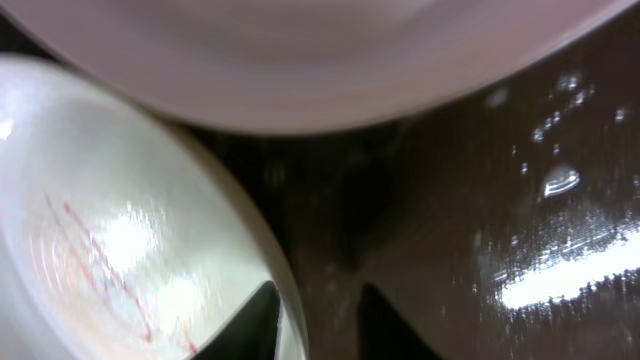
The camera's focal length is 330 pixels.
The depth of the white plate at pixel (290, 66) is 0.09m.
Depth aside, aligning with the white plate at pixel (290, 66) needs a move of 0.01m left and 0.06m up.
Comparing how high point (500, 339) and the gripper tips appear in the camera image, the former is lower.
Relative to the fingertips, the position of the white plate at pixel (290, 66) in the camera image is higher.
